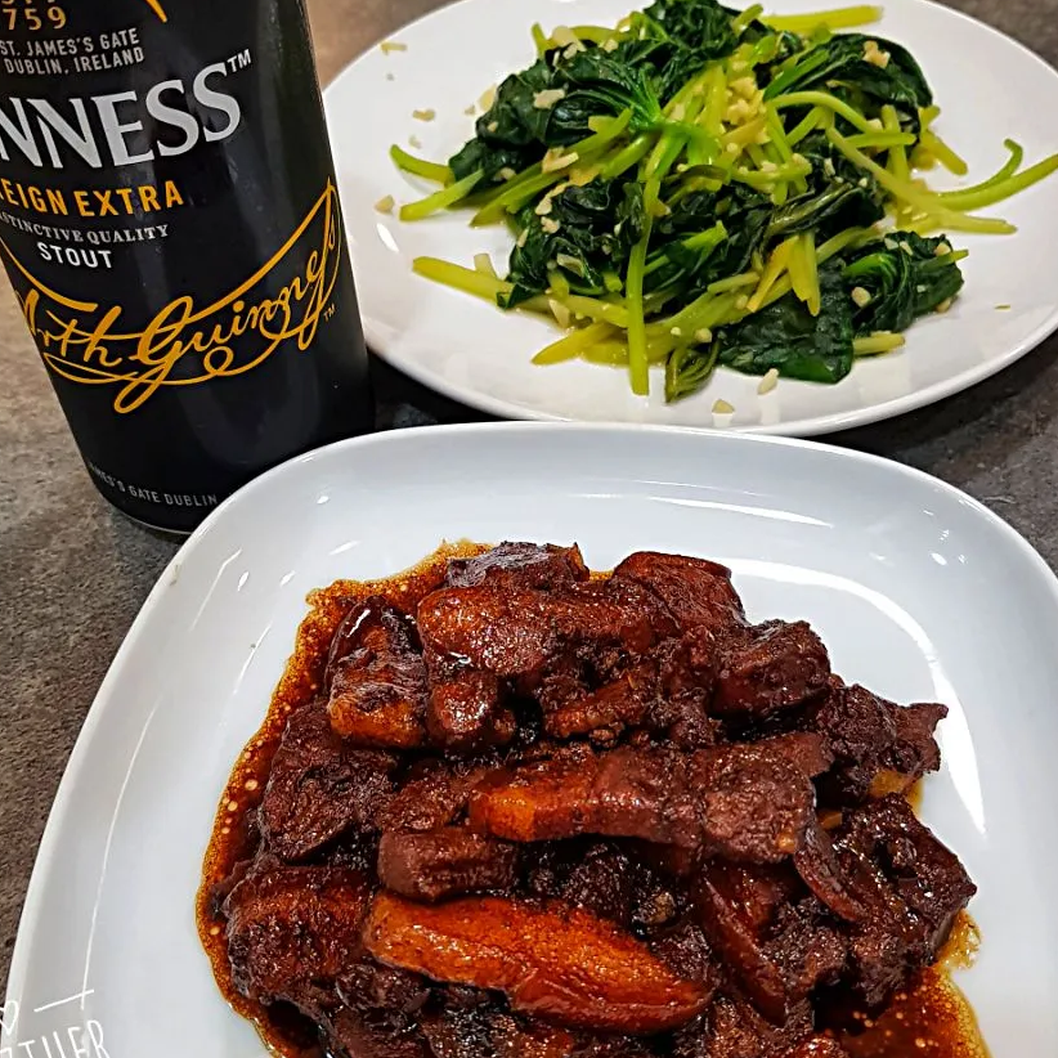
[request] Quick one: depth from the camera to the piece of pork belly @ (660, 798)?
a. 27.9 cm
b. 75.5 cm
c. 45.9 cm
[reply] a
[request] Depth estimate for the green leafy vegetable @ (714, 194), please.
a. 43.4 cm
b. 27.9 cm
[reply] a
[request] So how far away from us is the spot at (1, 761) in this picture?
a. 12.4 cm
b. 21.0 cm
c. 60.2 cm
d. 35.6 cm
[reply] d
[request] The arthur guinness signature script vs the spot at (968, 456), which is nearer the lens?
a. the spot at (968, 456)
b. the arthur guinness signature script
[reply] b
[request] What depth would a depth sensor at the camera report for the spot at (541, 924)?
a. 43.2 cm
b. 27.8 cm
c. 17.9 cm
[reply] b
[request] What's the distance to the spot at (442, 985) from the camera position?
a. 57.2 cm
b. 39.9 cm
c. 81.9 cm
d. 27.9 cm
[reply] d
